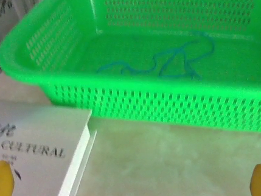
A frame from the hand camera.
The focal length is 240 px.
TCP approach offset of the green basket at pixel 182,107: 13.3 cm
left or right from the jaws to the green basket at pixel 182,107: right
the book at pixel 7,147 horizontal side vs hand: left
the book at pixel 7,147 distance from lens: 22.7 cm
